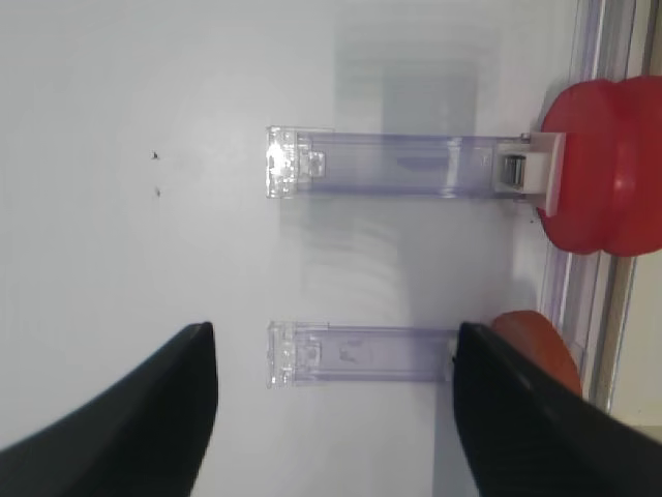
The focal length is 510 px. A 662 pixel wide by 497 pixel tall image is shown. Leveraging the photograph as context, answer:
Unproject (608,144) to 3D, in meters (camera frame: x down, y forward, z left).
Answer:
(-0.033, 0.209, -0.113)

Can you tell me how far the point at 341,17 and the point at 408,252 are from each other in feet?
0.440

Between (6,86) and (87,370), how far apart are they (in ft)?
0.542

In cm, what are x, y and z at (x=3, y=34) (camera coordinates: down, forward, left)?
(-9.9, 26.4, 17.0)

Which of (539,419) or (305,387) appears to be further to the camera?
(305,387)

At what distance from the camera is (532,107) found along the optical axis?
0.281m

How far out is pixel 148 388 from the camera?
86mm

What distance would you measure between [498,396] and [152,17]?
9.98 inches

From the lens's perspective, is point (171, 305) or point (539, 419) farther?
point (171, 305)

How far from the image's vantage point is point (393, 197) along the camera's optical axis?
0.948 ft

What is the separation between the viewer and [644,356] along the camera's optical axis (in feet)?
1.030

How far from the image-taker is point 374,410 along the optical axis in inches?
12.45

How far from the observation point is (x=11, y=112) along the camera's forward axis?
27.2cm

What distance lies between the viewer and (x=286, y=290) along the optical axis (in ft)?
0.979

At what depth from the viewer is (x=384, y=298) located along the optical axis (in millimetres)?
302

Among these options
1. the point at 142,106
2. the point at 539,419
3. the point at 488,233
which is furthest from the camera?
the point at 488,233

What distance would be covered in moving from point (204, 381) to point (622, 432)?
0.253ft

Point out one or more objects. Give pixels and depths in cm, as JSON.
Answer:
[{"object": "tomato slices", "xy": [600, 166], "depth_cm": 21.3}]
